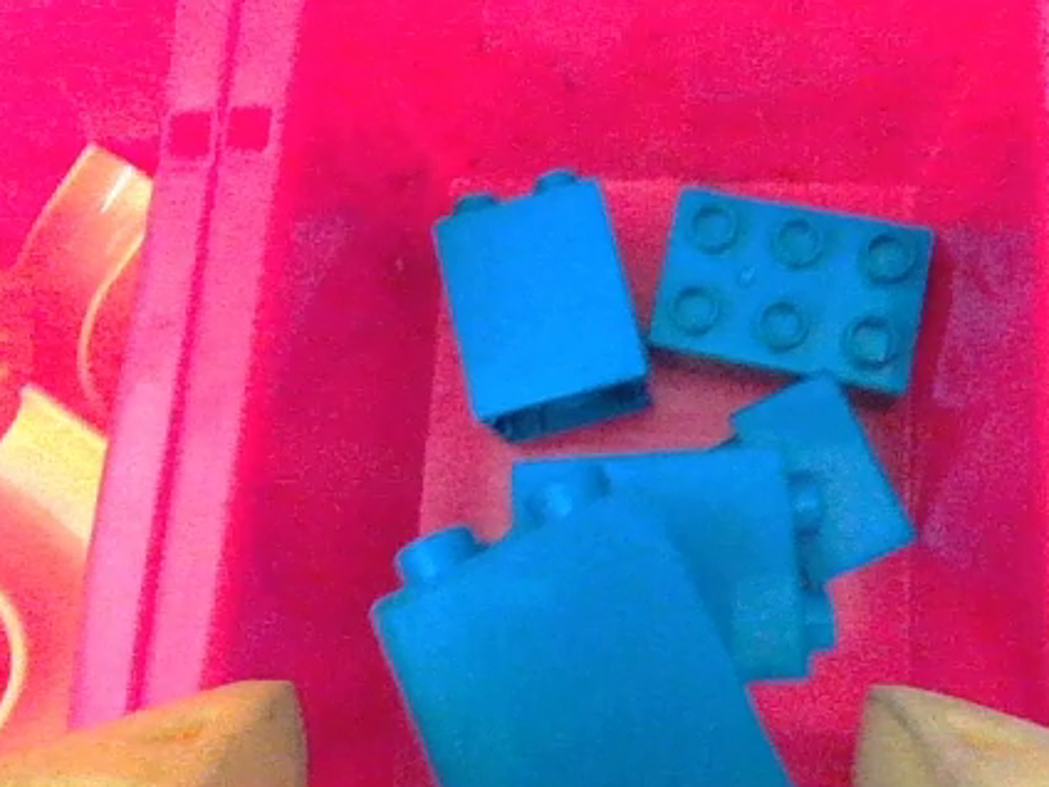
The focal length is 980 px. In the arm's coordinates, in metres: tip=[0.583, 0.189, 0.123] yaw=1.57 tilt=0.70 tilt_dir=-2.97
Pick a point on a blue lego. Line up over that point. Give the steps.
Blue lego: at (572, 709)
Where the gripper would land: (581, 730)
Offset right in the picture ~ -0.001 m
Offset up in the picture ~ 0.002 m
Picture right, in the arm's axes = (cos(yaw), sin(yaw)) = (cos(1.57), sin(1.57)) = (0.001, 1.000)
Picture up, in the arm's axes = (-sin(yaw), cos(yaw)) = (-1.000, 0.001)
Move = offset right * picture right + offset up * picture up = -0.001 * (0.001, 1.000) + 0.002 * (-1.000, 0.001) = (-0.002, -0.001) m
Target = tip + move = (0.583, 0.189) + (-0.002, -0.001) = (0.581, 0.188) m
Distance to move = sqrt((-0.002)**2 + (-0.001)**2) = 0.002 m
Lined up already (within 0.02 m)? 0.002 < 0.02, so yes
